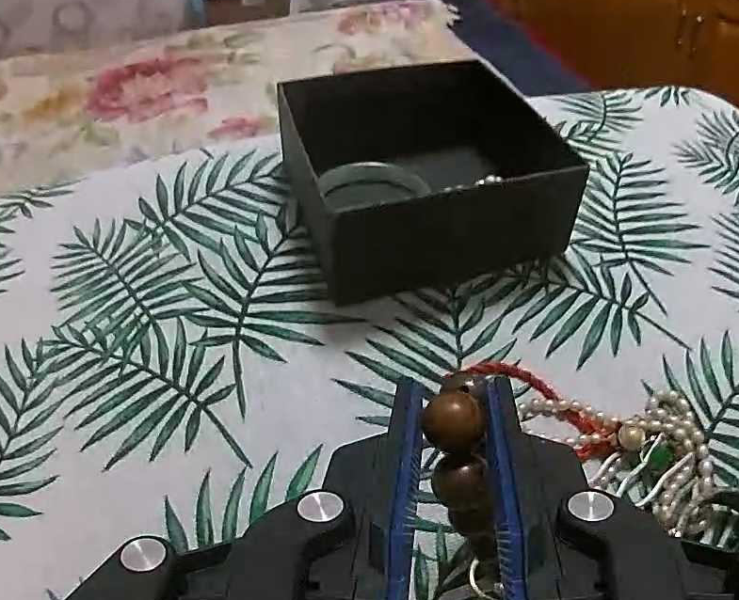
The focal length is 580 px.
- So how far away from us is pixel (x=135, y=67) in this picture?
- 44.7 inches.
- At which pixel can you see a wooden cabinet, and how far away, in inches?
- (x=692, y=26), 48.7 inches
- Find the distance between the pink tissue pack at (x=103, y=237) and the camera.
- I don't see a pink tissue pack.
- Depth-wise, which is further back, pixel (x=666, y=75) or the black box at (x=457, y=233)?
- Pixel (x=666, y=75).
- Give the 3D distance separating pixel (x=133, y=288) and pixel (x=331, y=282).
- 4.2 inches.
